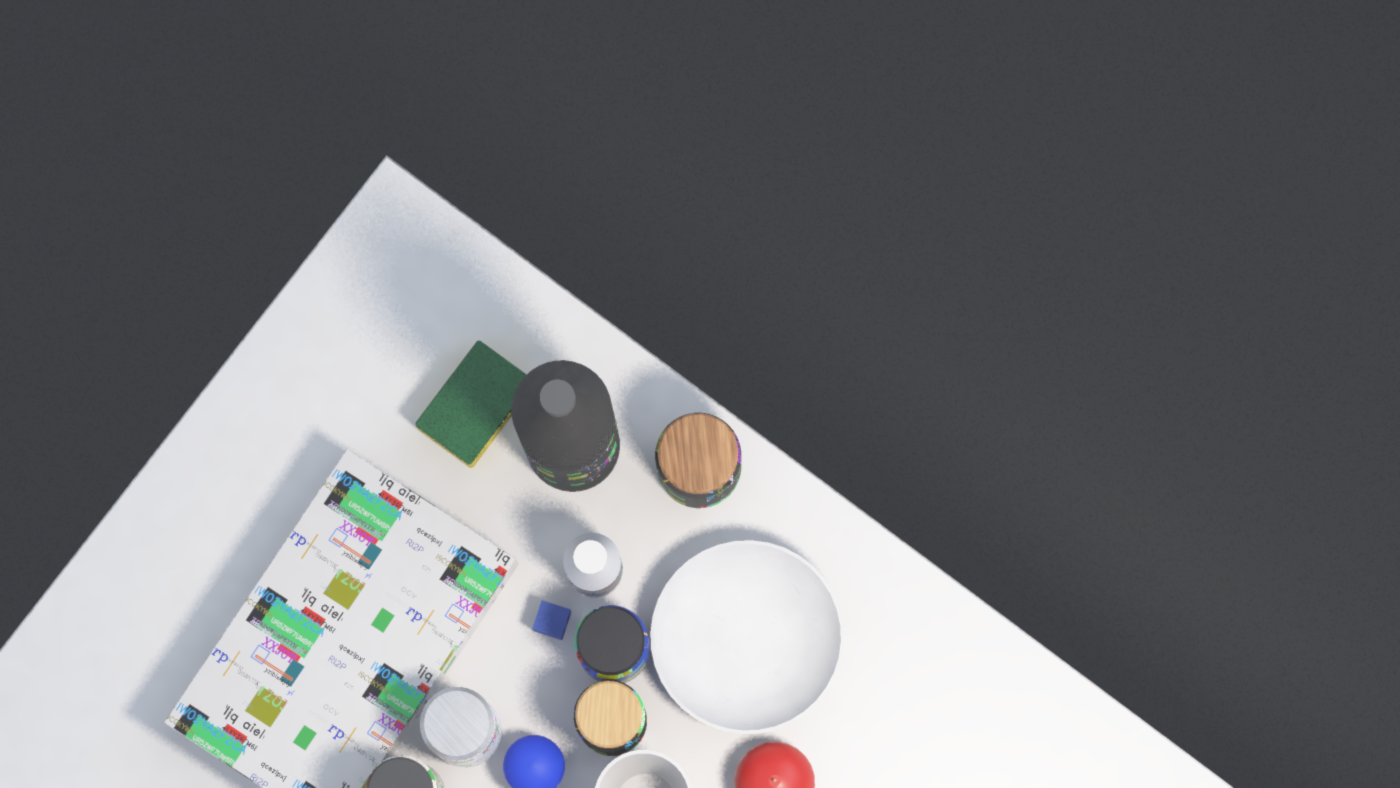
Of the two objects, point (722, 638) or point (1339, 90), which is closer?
point (722, 638)

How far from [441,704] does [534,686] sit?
14.6cm

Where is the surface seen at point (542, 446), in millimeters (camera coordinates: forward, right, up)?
(3388, -137, -46)

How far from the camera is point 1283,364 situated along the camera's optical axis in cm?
440.7

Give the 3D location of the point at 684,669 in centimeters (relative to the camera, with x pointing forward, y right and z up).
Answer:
(358.7, -1.4, -25.3)

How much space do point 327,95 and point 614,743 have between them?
4.016 feet

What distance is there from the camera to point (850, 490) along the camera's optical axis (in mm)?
4391

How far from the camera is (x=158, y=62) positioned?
4471mm

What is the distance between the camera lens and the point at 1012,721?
3.593 meters

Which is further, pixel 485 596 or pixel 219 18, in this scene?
pixel 219 18

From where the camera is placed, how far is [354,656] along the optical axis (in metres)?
3.556

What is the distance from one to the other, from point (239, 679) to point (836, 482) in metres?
1.028

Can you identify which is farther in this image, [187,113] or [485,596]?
[187,113]

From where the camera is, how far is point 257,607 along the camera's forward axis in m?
3.563

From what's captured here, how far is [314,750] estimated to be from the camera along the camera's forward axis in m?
3.544

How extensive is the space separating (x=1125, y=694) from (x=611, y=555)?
101.6 centimetres

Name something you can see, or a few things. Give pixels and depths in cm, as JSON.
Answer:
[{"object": "ball", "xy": [534, 763], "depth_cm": 353.5}, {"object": "cube", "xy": [552, 620], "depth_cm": 358.3}]

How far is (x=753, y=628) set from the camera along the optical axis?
3.604 meters
